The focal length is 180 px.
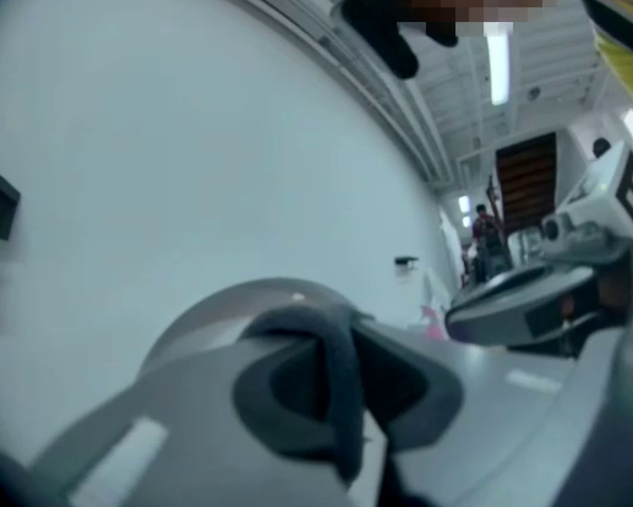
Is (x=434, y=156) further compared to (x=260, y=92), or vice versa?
(x=434, y=156)

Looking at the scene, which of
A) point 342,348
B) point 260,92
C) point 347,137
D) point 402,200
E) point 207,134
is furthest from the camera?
point 402,200

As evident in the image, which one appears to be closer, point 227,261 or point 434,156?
point 227,261

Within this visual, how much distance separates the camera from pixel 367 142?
123.8cm

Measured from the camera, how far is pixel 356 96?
1.323 meters

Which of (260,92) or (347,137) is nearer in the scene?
(260,92)

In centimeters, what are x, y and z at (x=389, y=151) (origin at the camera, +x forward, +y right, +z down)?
(160.5, 73.6, -103.5)

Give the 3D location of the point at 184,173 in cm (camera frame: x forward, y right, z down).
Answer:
(39.2, -33.8, -19.0)

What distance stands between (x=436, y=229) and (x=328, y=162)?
2578 mm

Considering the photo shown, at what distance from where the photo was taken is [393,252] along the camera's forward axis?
1172 millimetres

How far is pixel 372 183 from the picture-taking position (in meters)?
1.140

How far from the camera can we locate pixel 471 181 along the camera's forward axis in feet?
9.001

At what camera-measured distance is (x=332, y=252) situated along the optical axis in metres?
0.738

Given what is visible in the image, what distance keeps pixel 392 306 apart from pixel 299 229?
0.756m

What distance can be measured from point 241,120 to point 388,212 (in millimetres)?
1079

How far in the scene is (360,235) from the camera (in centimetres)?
91.2

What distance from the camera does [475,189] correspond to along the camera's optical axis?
299.1 cm

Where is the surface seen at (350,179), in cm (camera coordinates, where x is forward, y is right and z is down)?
(94.3, 18.4, -40.4)

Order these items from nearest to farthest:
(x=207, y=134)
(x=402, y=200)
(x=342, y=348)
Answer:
(x=342, y=348) < (x=207, y=134) < (x=402, y=200)

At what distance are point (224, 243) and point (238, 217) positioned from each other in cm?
8.2

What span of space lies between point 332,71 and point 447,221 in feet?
14.117

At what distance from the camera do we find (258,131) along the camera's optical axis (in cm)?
56.2

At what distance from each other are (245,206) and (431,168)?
9.862 feet
